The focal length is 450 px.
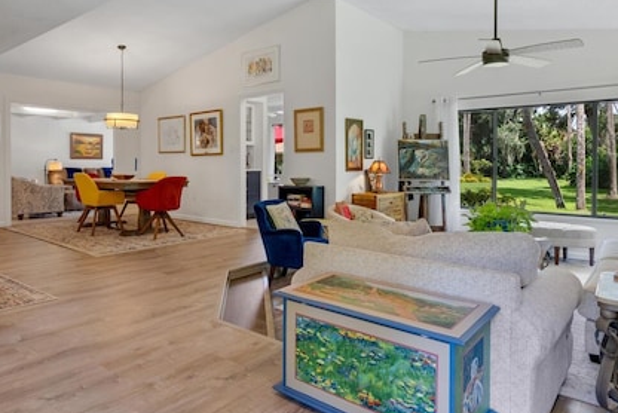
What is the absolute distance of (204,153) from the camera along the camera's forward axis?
7769 millimetres

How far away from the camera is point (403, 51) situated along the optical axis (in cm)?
713

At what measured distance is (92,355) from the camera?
2.59 meters

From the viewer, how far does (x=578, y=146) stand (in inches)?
250

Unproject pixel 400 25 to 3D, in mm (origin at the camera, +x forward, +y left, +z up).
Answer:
(6750, -1378, 2770)

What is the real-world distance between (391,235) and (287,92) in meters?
4.48

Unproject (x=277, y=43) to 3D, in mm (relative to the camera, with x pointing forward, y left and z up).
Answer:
(6472, 490, 2438)

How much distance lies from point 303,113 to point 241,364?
4291 millimetres

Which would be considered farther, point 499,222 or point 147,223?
point 147,223

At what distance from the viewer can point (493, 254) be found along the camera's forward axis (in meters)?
2.09

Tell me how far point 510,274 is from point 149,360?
1946mm

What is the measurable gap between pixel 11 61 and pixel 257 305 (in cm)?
606

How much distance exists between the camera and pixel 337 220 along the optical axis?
103 inches

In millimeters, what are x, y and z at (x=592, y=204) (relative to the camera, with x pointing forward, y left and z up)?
(6322, -3758, 57)

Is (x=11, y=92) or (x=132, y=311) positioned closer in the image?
(x=132, y=311)

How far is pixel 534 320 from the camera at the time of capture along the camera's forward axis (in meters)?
1.97

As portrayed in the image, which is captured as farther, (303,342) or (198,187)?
(198,187)

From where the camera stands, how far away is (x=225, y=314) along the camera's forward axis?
341 cm

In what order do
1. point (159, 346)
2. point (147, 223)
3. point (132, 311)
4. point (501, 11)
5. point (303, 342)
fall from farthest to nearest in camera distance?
point (147, 223) → point (501, 11) → point (132, 311) → point (159, 346) → point (303, 342)

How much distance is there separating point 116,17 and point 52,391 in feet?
17.0

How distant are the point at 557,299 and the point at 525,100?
4.99 meters

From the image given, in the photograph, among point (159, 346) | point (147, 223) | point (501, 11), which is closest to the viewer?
point (159, 346)

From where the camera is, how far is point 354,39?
19.9 ft
